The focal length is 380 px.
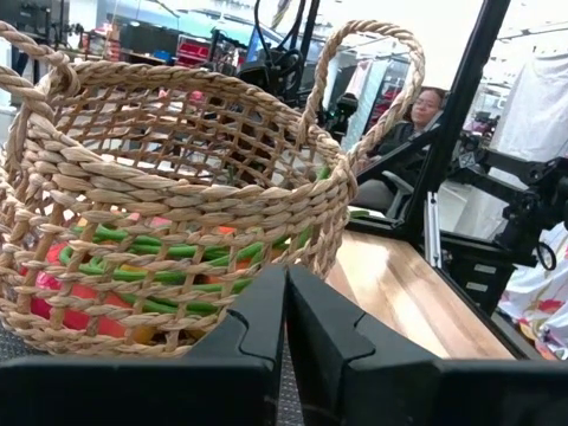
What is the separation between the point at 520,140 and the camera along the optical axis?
314.4 cm

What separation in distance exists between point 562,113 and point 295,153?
3161 mm

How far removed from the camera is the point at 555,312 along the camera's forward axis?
2571 mm

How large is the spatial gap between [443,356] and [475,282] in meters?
0.445

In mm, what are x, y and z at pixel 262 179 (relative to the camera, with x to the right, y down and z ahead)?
(-27, -40, 457)

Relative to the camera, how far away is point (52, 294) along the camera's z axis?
0.219m

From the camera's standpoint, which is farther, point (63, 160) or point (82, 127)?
point (82, 127)

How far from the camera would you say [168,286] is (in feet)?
0.729

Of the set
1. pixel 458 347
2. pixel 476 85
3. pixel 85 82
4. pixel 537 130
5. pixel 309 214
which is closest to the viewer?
pixel 309 214

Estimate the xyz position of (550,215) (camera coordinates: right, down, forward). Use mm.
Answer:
(547, 7, 825)

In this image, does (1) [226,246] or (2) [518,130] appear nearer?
(1) [226,246]

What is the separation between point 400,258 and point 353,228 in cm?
11.4

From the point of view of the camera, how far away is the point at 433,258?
0.728 metres

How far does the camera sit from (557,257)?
2.577 meters

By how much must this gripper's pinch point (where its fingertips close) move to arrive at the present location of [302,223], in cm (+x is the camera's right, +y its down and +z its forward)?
(0.9, -1.3, 13.9)

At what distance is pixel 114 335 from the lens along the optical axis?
9.37 inches

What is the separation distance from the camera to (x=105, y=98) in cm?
36.1

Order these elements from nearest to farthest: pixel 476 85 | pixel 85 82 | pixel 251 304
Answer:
pixel 251 304 < pixel 85 82 < pixel 476 85

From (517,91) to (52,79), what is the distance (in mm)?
3802

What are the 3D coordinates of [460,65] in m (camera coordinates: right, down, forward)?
(0.322, -0.270, 0.726)

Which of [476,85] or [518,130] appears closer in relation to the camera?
[476,85]

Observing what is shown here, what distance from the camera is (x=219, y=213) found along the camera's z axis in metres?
0.217

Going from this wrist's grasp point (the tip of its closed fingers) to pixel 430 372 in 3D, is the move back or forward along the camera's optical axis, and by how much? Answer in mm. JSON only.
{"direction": "back", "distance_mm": 73}

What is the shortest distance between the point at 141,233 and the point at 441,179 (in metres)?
0.692

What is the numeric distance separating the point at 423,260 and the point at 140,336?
608 millimetres

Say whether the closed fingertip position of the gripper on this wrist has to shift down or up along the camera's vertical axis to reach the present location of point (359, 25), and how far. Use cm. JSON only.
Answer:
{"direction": "up", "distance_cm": 17.9}

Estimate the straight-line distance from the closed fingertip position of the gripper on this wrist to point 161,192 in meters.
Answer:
0.117
